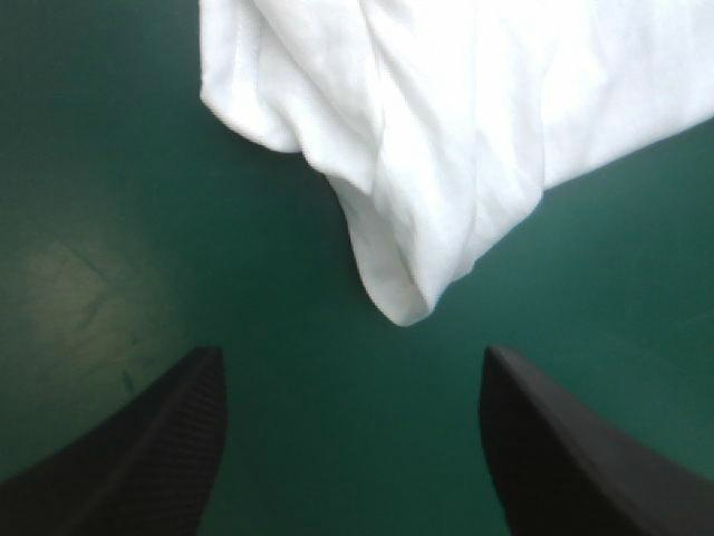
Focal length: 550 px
1. State how much farther from the camera the surface at <391, 433> is than the surface at <395, 34>. I need it in m.
Approx. 0.053 m
2. I want to know how far the surface at <711, 183> is from the camera. I need it in m.
Approx. 0.211 m
3. What is the distance between the camera and the surface at <693, 440>, in m?
Approx. 0.228 m
4. Compared with the surface at <251, 152>, is the surface at <414, 188> farther from the camera?
No
5. So how far is the surface at <693, 440> from the surface at <391, 433>, in m?
Approx. 0.125 m
6. Need depth of the surface at <145, 383> from the camera. I need it in m.
Approx. 0.198 m
